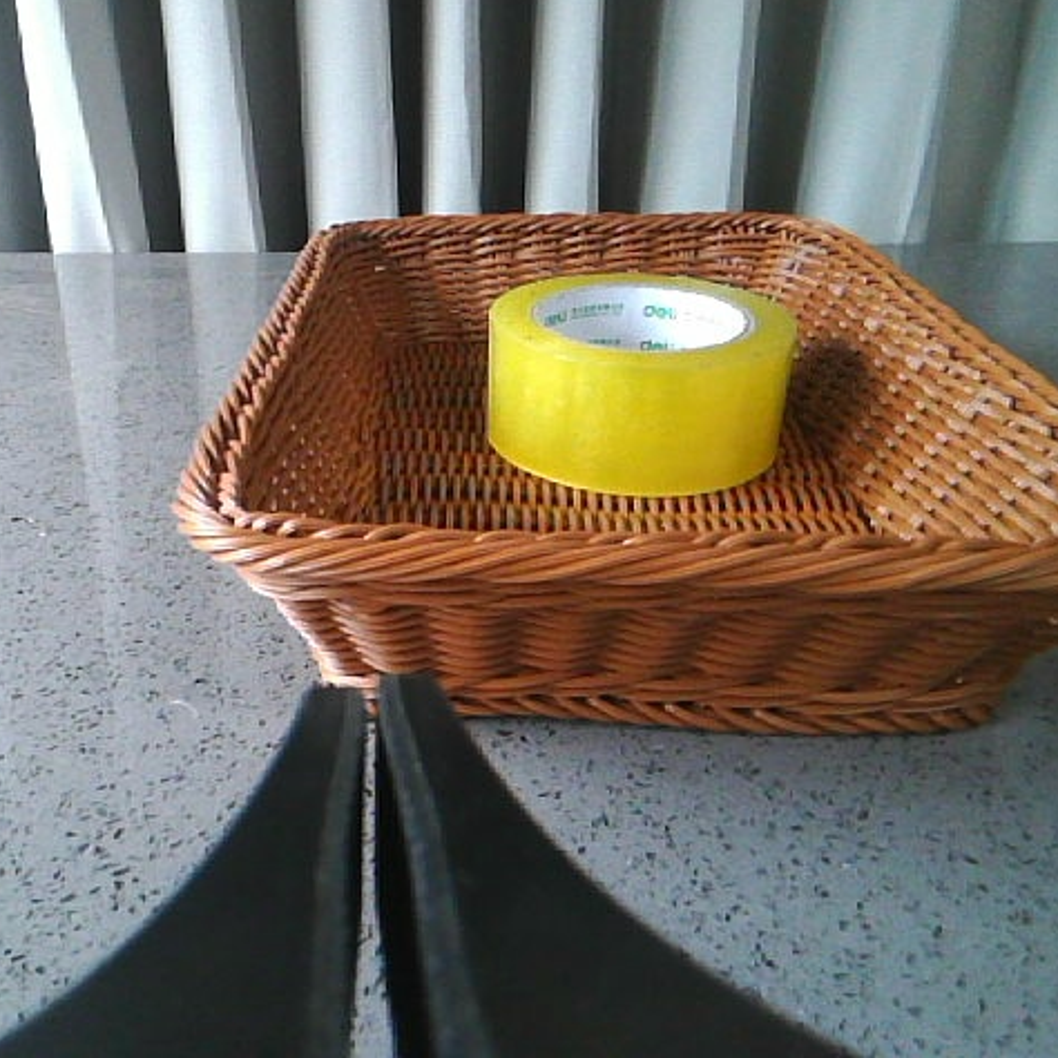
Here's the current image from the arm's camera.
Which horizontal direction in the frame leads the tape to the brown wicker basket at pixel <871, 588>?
Right
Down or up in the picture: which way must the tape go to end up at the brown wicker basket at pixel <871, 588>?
Down
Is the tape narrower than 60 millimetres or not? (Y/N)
N
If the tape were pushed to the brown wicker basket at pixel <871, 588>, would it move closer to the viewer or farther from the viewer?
Closer
